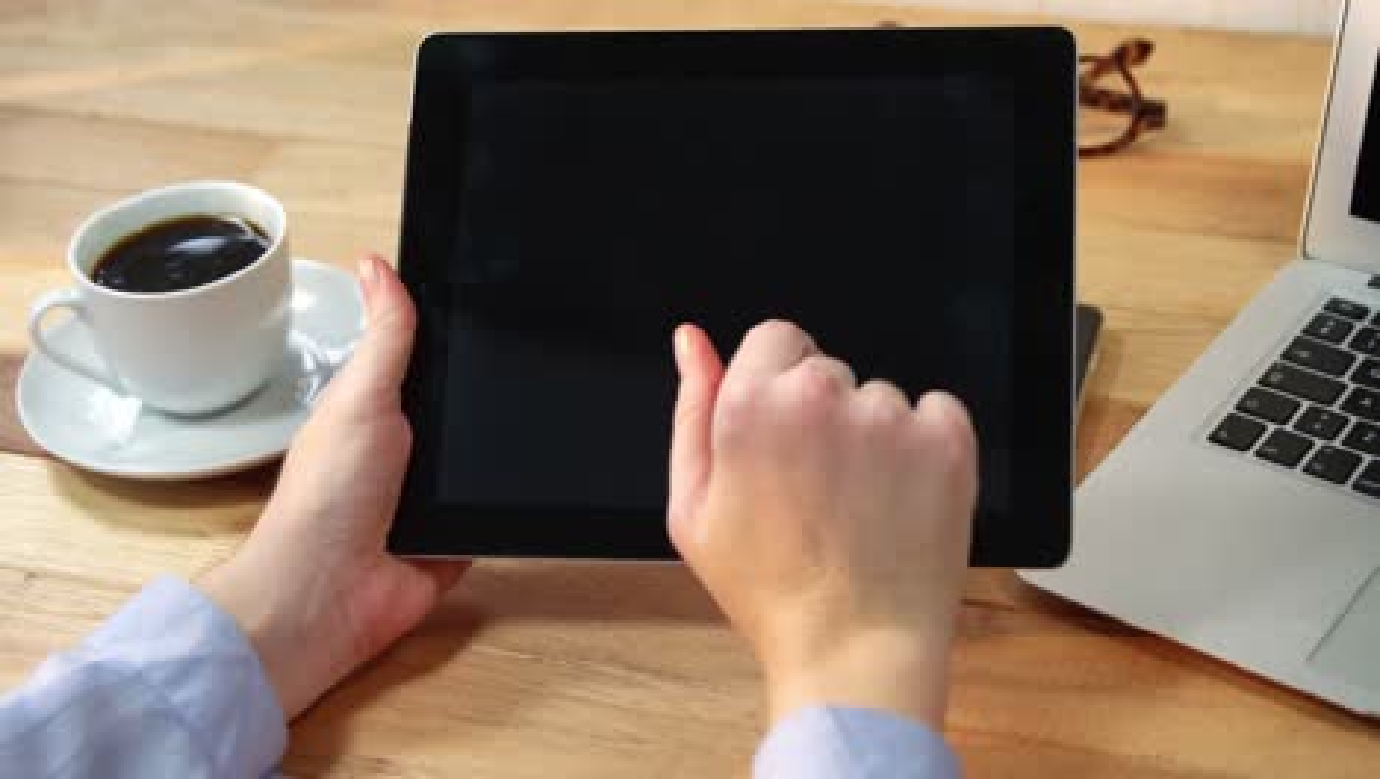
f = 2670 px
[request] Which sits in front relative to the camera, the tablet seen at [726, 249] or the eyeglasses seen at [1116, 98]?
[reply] the tablet
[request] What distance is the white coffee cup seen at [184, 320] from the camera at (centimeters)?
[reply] 106.8 cm
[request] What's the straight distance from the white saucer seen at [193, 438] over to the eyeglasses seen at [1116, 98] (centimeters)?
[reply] 46.9 cm
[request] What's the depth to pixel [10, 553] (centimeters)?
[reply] 106.5 cm
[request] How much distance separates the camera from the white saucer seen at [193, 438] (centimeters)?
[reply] 109.7 cm
